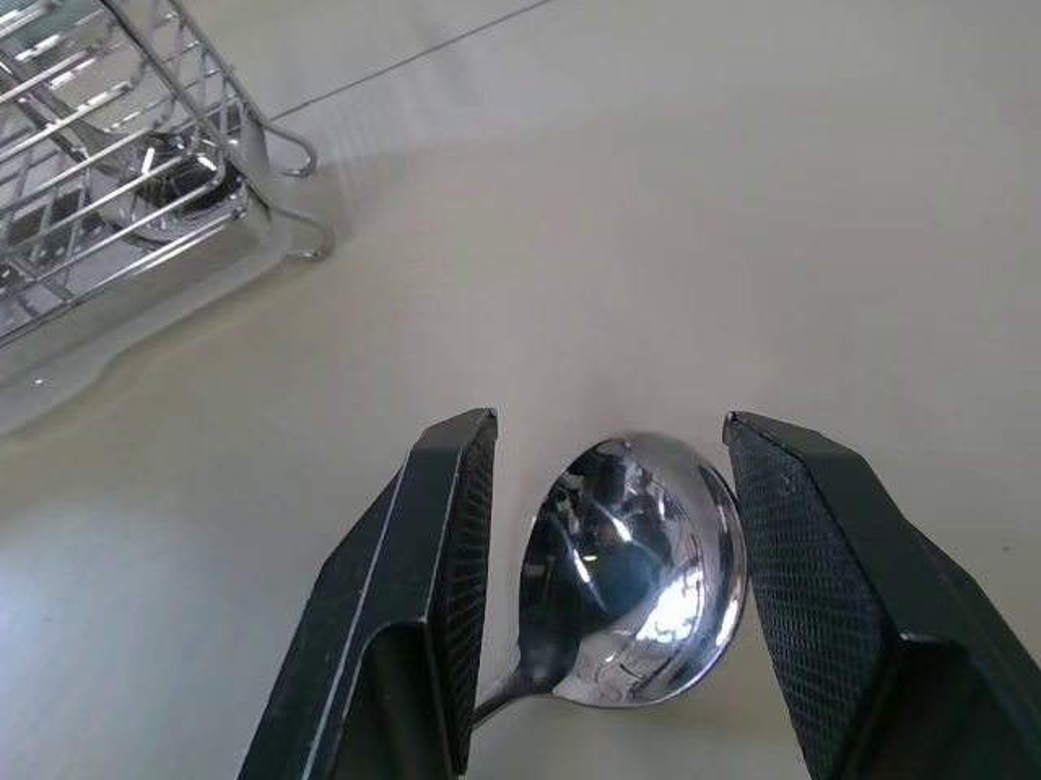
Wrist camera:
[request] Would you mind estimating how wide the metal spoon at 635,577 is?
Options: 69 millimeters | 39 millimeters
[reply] 39 millimeters
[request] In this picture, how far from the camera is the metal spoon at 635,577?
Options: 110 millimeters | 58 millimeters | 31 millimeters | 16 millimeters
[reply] 110 millimeters
